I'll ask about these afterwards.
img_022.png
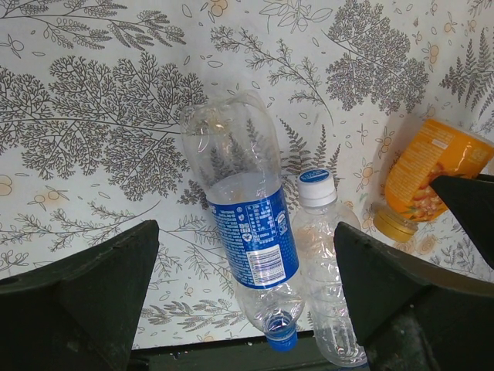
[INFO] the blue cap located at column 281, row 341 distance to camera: 27.6 centimetres
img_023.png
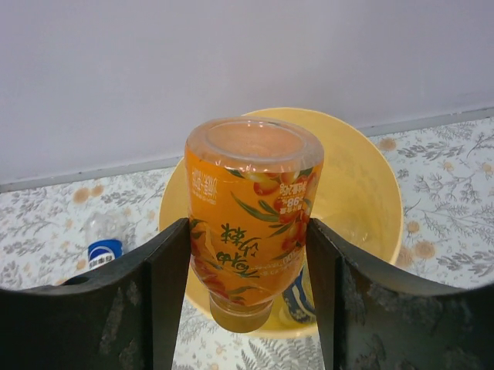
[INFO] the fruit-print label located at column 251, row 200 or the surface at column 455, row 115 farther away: The surface at column 455, row 115
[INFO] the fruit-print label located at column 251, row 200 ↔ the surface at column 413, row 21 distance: 43.4 centimetres
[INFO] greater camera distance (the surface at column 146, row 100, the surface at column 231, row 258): The surface at column 146, row 100
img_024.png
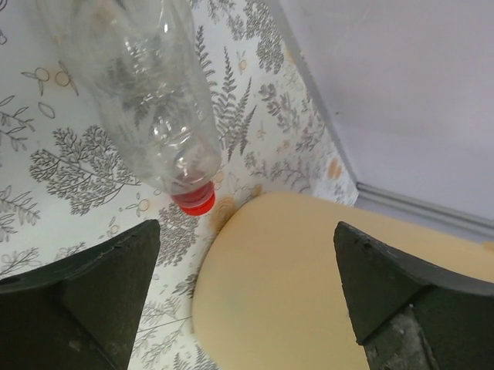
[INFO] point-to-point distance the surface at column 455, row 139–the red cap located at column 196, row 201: 36.2 centimetres
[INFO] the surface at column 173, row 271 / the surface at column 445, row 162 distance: 43.6 centimetres
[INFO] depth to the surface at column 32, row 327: 6.4 centimetres
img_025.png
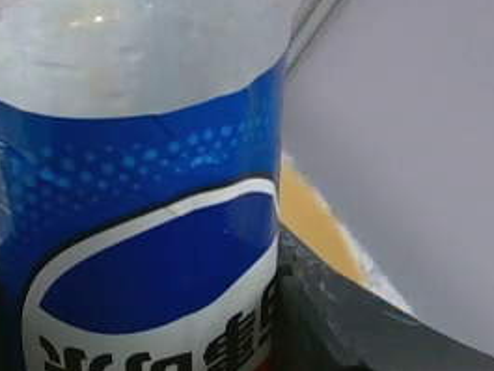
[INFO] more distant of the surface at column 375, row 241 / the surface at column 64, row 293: The surface at column 375, row 241
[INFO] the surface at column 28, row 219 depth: 9.3 centimetres
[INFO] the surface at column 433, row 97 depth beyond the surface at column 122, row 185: 67.2 centimetres
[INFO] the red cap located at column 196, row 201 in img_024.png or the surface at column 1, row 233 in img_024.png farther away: The red cap located at column 196, row 201 in img_024.png
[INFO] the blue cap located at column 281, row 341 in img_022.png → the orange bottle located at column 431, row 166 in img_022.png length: 20.5 centimetres
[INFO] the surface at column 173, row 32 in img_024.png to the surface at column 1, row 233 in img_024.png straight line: 12.8 centimetres
